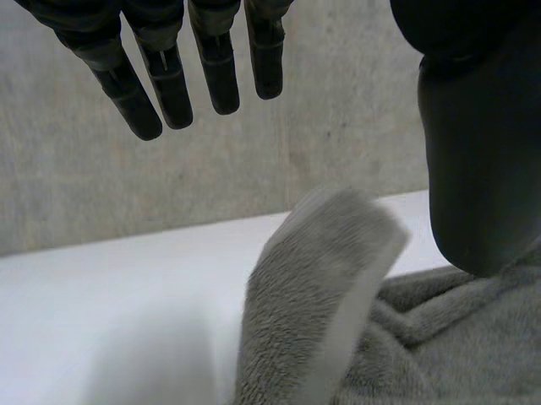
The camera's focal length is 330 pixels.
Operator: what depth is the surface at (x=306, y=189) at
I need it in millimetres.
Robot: The camera is 704 millimetres from the surface at (x=306, y=189).
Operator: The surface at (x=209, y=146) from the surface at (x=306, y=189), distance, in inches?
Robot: approx 8.7 inches
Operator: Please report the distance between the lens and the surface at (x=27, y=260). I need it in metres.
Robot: 0.541 metres, roughly.
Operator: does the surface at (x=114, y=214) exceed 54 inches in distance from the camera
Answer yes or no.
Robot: No.
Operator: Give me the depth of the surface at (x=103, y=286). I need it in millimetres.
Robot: The surface at (x=103, y=286) sits about 425 millimetres away.
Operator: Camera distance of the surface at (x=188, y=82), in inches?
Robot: Close to 23.4 inches.
